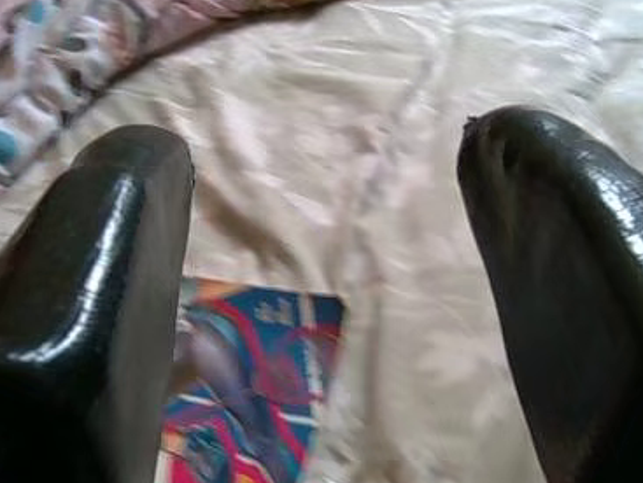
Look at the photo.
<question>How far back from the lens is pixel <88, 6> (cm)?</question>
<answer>56.9 cm</answer>
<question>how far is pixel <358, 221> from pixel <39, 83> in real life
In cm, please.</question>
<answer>26.5 cm</answer>
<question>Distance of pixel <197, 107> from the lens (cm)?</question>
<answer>55.4 cm</answer>
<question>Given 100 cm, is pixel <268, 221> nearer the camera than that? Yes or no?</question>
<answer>Yes</answer>
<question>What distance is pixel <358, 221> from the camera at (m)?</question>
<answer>0.462 m</answer>
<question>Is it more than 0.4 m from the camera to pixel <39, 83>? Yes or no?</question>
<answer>Yes</answer>
